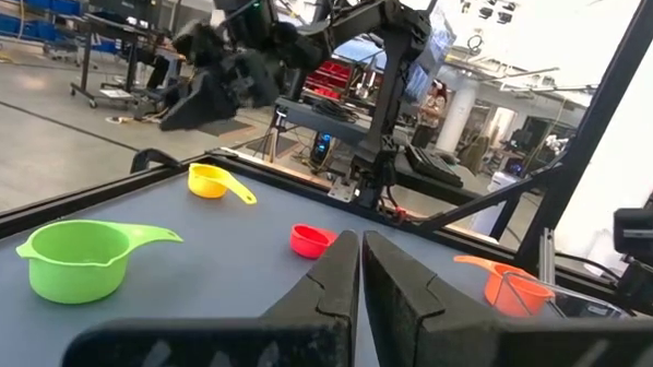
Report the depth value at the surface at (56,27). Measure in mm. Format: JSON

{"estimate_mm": 4639}

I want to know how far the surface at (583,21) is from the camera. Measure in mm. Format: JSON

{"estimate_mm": 3725}

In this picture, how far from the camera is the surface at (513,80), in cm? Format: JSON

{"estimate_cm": 403.6}

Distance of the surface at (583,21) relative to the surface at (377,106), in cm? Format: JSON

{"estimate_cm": 431.9}

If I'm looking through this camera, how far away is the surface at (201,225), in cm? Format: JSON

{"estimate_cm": 52.2}

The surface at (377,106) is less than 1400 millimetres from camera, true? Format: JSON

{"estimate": true}

